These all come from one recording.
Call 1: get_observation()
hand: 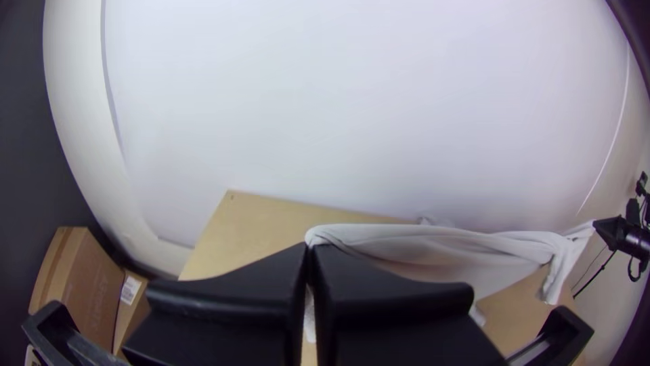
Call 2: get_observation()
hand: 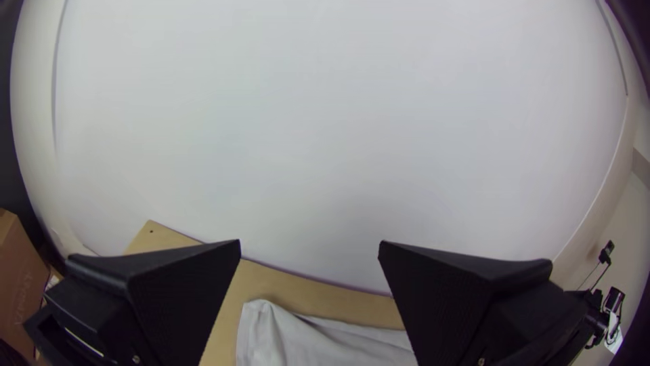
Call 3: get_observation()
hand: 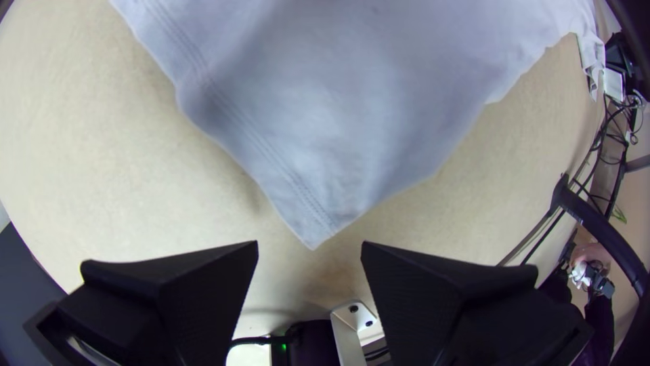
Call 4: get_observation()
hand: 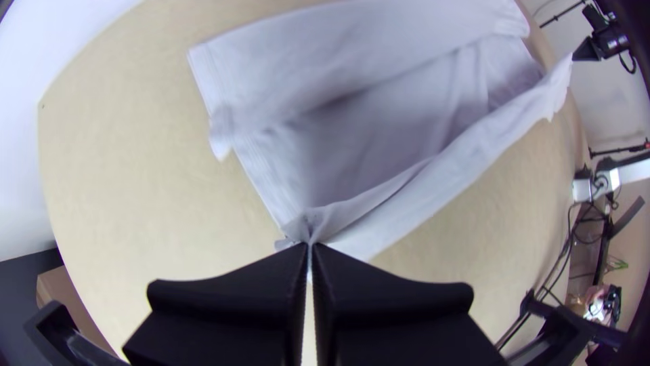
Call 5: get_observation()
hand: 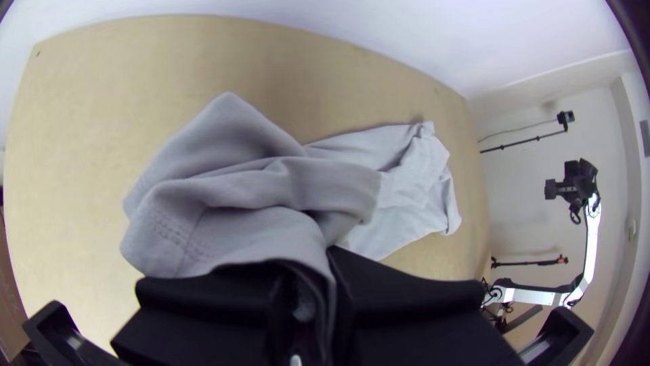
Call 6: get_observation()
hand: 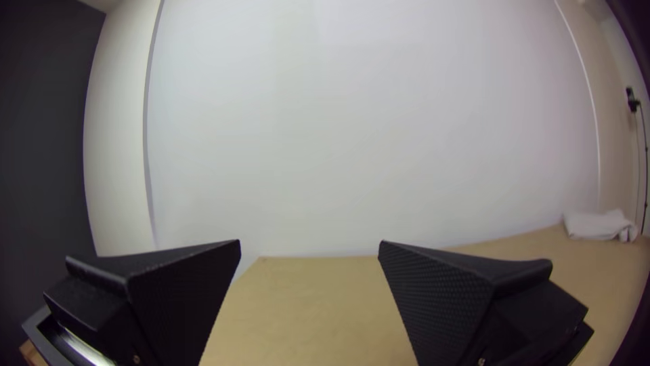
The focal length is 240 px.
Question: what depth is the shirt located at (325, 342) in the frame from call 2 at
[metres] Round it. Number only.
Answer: 0.37

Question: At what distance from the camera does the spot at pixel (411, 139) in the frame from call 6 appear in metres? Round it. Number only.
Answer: 0.52

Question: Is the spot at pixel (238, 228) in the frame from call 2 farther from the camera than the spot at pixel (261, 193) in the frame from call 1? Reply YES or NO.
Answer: NO

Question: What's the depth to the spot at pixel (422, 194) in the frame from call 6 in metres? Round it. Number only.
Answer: 0.53

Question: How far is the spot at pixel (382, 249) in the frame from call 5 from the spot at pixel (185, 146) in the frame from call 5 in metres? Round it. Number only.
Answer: 0.32

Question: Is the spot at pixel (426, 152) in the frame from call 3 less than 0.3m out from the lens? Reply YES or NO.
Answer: YES

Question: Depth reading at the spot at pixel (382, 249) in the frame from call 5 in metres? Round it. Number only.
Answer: 0.34

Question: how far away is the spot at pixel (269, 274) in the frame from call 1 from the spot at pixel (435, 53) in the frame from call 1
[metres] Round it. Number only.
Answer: 0.46

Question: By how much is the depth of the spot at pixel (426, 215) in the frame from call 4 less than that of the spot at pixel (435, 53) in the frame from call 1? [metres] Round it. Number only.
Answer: 0.12

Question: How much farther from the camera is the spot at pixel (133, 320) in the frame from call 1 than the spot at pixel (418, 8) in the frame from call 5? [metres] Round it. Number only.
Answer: 0.44

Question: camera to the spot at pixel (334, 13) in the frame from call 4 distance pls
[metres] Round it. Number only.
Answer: 0.21

